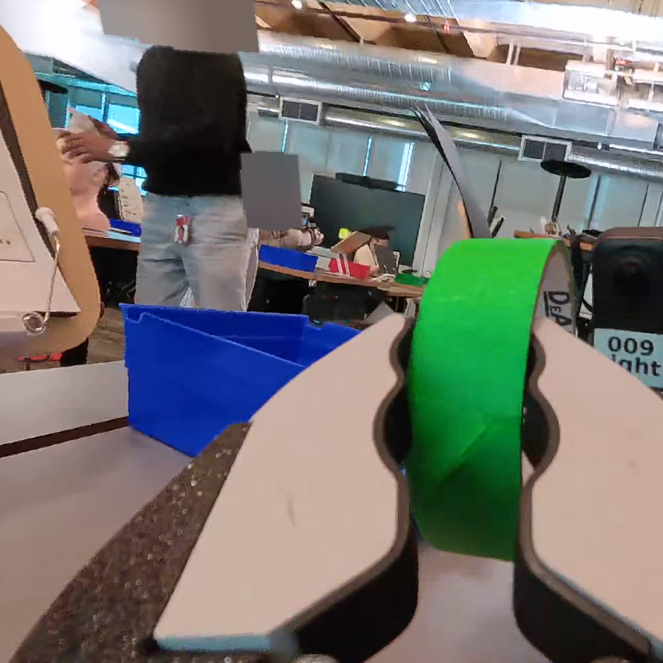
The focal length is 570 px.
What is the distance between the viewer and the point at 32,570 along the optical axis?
1.018 feet

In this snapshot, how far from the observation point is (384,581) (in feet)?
0.22

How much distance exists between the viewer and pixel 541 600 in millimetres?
64

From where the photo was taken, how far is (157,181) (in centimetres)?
197.0

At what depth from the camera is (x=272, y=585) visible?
0.07 m
